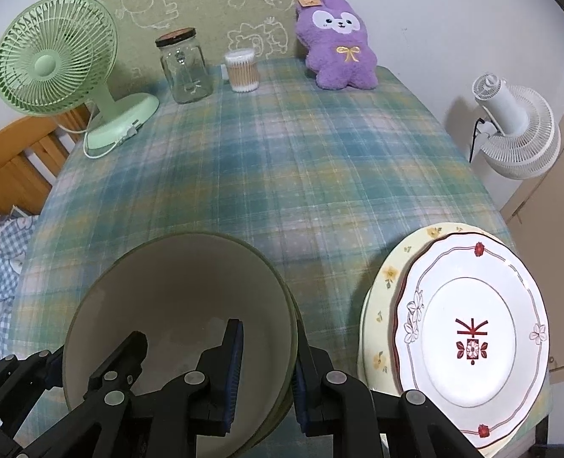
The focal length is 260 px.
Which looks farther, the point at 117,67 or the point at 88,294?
the point at 117,67

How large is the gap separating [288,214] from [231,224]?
0.193ft

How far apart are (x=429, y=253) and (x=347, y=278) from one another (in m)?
0.078

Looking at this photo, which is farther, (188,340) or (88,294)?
(188,340)

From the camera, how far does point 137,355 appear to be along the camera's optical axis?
115mm

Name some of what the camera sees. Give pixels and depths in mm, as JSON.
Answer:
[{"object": "bowl", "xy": [180, 332], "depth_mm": 148}]

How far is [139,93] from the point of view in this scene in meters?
0.449

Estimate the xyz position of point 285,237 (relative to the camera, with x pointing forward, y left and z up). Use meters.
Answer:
(0.255, -0.003, -0.008)

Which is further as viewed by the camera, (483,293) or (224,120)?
(224,120)

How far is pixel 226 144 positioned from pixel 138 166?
133 millimetres

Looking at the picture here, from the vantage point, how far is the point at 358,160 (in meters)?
0.313

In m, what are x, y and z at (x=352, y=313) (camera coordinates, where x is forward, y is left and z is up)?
(0.210, -0.062, -0.071)

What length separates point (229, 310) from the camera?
0.466 feet

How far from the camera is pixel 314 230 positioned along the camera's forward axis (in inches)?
10.16

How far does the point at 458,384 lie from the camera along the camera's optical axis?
5.65 inches

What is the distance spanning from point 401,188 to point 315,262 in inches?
5.73

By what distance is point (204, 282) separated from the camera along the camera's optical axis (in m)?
0.141

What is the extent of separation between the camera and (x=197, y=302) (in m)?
0.147
